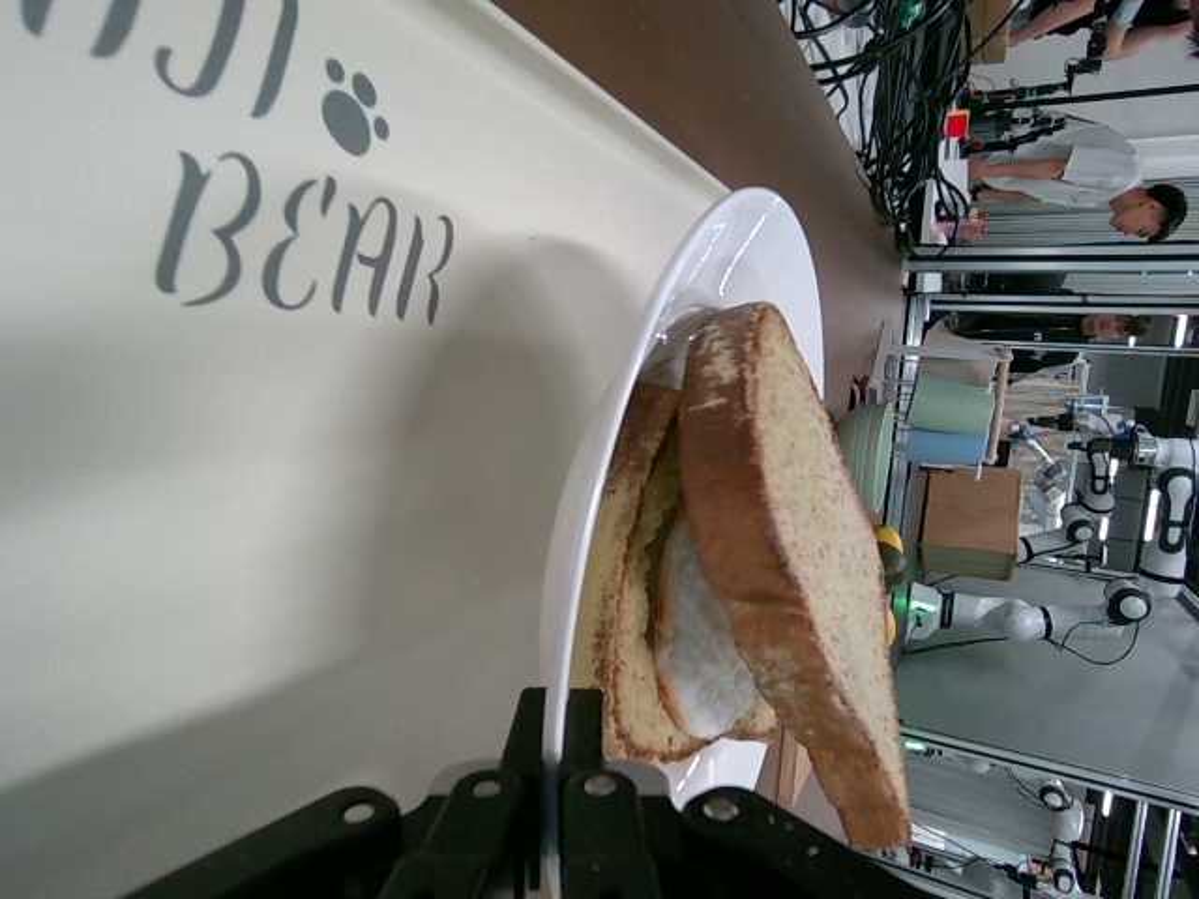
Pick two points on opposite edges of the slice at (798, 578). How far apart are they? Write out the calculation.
True size ~ 15.7 cm
Edges: (702, 328), (900, 843)
Apparent size = sqrt((900 - 702)**2 + (843 - 328)**2) = 552 px
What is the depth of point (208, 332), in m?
0.140
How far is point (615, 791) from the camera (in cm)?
11.7
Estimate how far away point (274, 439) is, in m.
0.156
